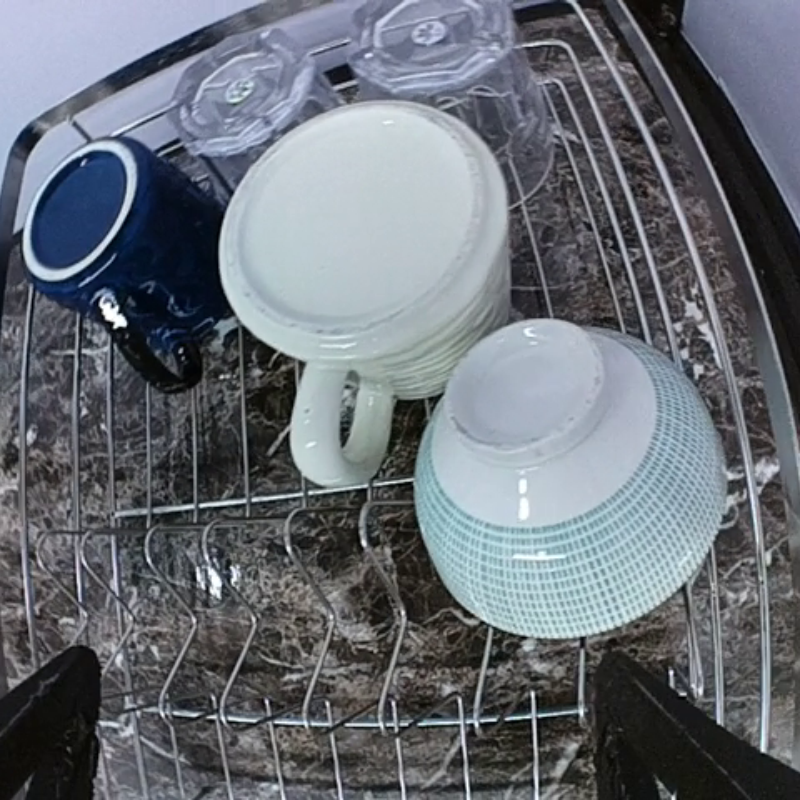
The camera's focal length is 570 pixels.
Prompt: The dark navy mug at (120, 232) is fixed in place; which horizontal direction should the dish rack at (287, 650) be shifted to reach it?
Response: left

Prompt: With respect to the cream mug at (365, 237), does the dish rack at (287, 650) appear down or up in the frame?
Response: down

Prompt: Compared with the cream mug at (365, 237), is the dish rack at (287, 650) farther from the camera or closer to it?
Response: farther

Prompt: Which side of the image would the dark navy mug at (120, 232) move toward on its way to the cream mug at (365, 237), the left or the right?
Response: right

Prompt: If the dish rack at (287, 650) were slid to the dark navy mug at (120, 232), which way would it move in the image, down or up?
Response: up

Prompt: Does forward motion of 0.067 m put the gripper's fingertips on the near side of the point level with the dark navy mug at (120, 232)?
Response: yes

